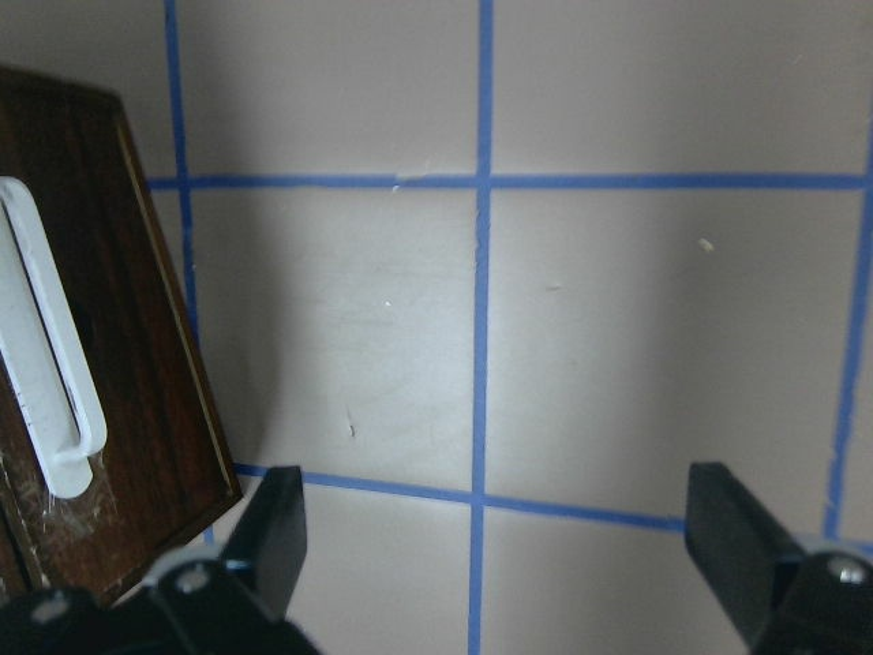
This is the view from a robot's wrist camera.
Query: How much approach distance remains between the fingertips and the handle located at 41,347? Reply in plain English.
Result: Projected onto the approach axis, the distance from the fingertips to the handle located at 41,347 comes to 0.193 metres.
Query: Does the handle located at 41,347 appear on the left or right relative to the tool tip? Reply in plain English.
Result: In this image, the handle located at 41,347 sits on the gripper's left.
